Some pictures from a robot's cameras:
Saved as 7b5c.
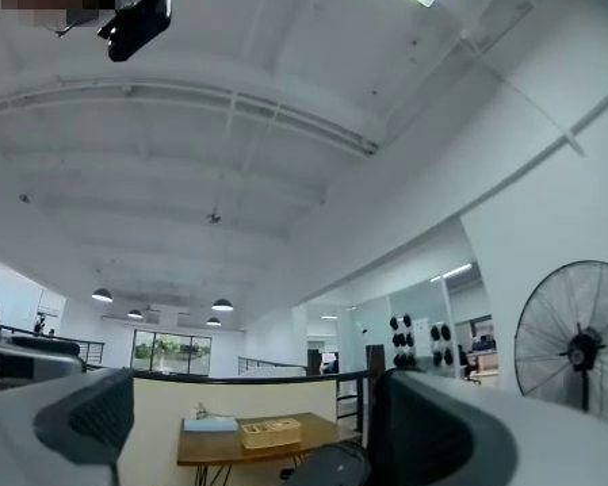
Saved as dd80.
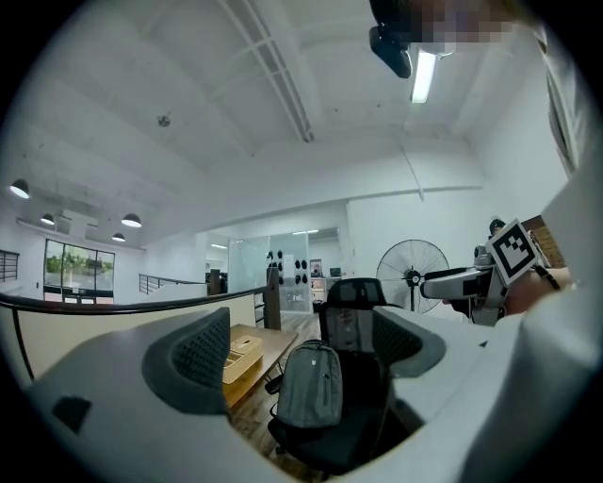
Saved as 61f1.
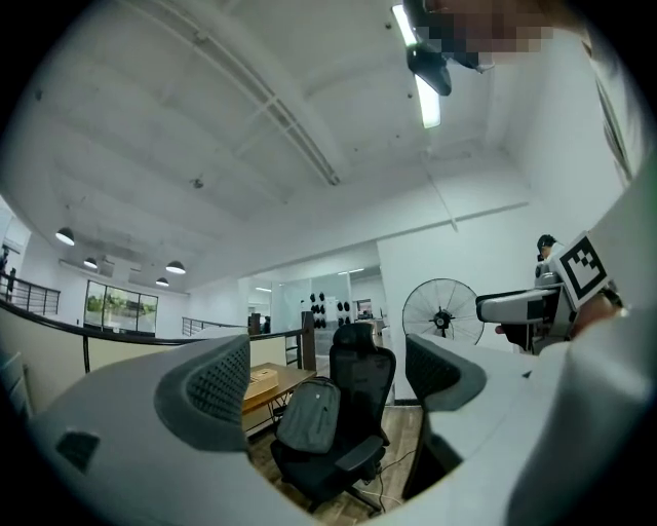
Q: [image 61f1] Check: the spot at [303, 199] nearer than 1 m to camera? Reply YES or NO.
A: NO.
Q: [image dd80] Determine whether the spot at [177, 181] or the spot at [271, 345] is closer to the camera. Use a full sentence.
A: Of the two, the spot at [177, 181] and the spot at [271, 345], the one nearest the camera is the spot at [271, 345].
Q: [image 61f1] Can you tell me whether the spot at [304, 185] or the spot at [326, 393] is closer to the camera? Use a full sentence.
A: Of the spot at [304, 185] and the spot at [326, 393], the camera is closer to the spot at [326, 393].
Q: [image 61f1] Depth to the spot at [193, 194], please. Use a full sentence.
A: The camera is separated from the spot at [193, 194] by 2.53 m.
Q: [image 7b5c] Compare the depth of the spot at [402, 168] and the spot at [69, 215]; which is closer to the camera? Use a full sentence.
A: Of the spot at [402, 168] and the spot at [69, 215], the one in front from the camera's view is the spot at [402, 168].
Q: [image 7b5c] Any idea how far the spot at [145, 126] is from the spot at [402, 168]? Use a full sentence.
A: The spot at [145, 126] and the spot at [402, 168] sit about 3.00 m from each other.
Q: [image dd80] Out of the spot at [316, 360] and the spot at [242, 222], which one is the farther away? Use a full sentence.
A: Between the spot at [316, 360] and the spot at [242, 222], the greater distance from the camera belongs to the spot at [242, 222].
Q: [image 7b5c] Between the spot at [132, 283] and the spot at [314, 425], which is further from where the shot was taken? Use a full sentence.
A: In terms of distance to the camera, between the spot at [314, 425] and the spot at [132, 283] the larger belongs to the spot at [132, 283].
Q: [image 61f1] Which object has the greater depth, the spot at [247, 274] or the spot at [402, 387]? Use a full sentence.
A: From the camera's viewpoint, the farther of the spot at [247, 274] and the spot at [402, 387] is the spot at [247, 274].
